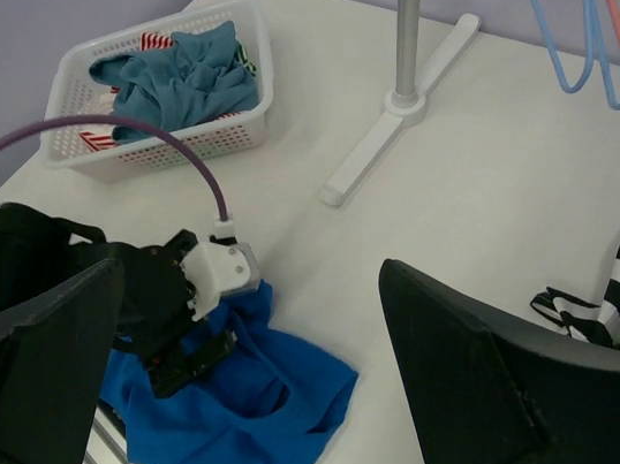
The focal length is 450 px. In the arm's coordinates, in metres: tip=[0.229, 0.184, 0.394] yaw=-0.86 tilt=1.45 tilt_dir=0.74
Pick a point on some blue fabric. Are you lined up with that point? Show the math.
Blue fabric: at (259, 418)
Spot straight below the gripper: (355, 425)
Offset right in the image ≈ -0.090 m
Offset up in the image ≈ 0.006 m
Image right, in the arm's axes = (cos(yaw), sin(yaw)) = (cos(-0.86), sin(-0.86)) = (0.652, -0.758)
Image up, in the arm's axes = (-sin(yaw), cos(yaw)) = (0.758, 0.652)
Move = offset right × image right + offset up × image up = -0.090 × (0.652, -0.758) + 0.006 × (0.758, 0.652) = (-0.054, 0.072) m
New position = tip + move = (0.229, 0.184) + (-0.054, 0.072) = (0.175, 0.256) m
Length of the move = √((-0.054)² + 0.072²) = 0.090 m
Lined up (within 0.02 m)? 0.090 ≥ 0.02, so no
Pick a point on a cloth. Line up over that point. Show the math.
Cloth: at (592, 322)
Spot straight below the gripper: (355, 425)
Offset right in the image ≈ 0.226 m
Offset up in the image ≈ 0.068 m
Image right, in the arm's axes = (cos(yaw), sin(yaw)) = (cos(-0.86), sin(-0.86)) = (0.652, -0.758)
Image up, in the arm's axes = (-sin(yaw), cos(yaw)) = (0.758, 0.652)
Move = offset right × image right + offset up × image up = 0.226 × (0.652, -0.758) + 0.068 × (0.758, 0.652) = (0.199, -0.127) m
New position = tip + move = (0.229, 0.184) + (0.199, -0.127) = (0.428, 0.057) m
Length of the move = √(0.199² + (-0.127)²) = 0.236 m
Lined up before moving (within 0.02 m)? 0.236 ≥ 0.02, so no
